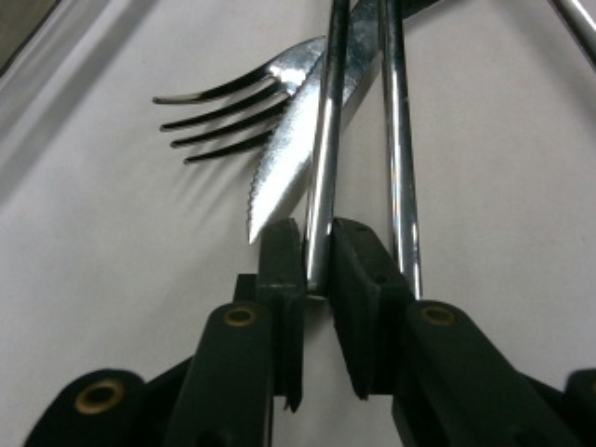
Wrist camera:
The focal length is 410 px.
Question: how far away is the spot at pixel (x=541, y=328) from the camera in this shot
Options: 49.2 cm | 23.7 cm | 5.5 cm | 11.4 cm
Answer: 11.4 cm

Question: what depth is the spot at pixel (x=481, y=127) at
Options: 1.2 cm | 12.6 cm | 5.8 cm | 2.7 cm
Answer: 12.6 cm

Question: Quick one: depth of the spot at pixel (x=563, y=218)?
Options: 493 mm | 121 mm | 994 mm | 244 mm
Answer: 121 mm

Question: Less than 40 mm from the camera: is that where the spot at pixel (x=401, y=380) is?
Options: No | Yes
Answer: No

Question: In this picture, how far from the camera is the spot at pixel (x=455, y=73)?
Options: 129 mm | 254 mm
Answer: 129 mm

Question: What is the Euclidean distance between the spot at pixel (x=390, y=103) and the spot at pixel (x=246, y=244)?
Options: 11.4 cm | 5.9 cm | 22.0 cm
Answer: 5.9 cm

